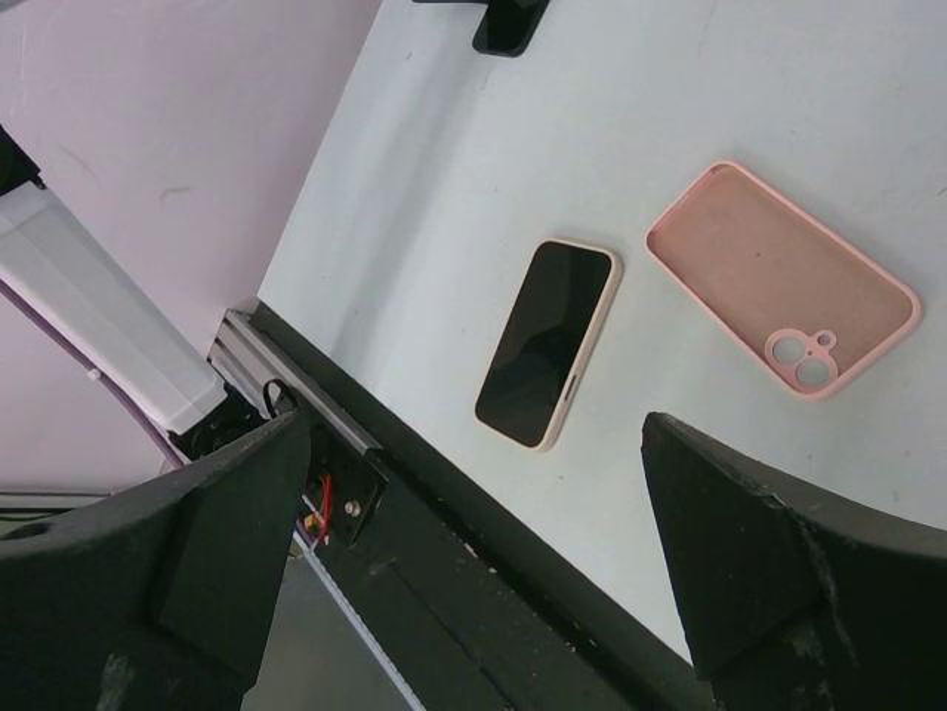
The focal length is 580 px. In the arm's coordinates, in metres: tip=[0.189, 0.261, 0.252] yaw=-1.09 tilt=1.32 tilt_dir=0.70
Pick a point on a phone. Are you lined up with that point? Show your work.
Phone: at (570, 282)
Going straight down, the gripper lands at: (756, 497)
Error right in the picture ≈ -0.096 m
Error up in the picture ≈ 0.155 m
Picture right, in the arm's axes = (cos(yaw), sin(yaw)) = (cos(-1.09), sin(-1.09)) = (0.462, -0.887)
Picture up, in the arm's axes = (-sin(yaw), cos(yaw)) = (0.887, 0.462)
Move = error right × picture right + error up × picture up = -0.096 × (0.462, -0.887) + 0.155 × (0.887, 0.462) = (0.093, 0.157) m
Target = tip + move = (0.189, 0.261) + (0.093, 0.157) = (0.282, 0.418) m
Length of the move = √(0.093² + 0.157²) = 0.182 m
Lined up (within 0.02 m)? 0.182 ≥ 0.02, so no
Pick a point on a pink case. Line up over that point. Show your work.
Pink case: at (793, 292)
Going straight down, the gripper lands at: (756, 497)
Error right in the picture ≈ 0.039 m
Error up in the picture ≈ 0.108 m
Picture right, in the arm's axes = (cos(yaw), sin(yaw)) = (cos(-1.09), sin(-1.09)) = (0.462, -0.887)
Picture up, in the arm's axes = (-sin(yaw), cos(yaw)) = (0.887, 0.462)
Move = error right × picture right + error up × picture up = 0.039 × (0.462, -0.887) + 0.108 × (0.887, 0.462) = (0.114, 0.015) m
Target = tip + move = (0.189, 0.261) + (0.114, 0.015) = (0.303, 0.276) m
Length of the move = √(0.114² + 0.015²) = 0.115 m
Lined up before the move (within 0.02 m)? 0.115 ≥ 0.02, so no
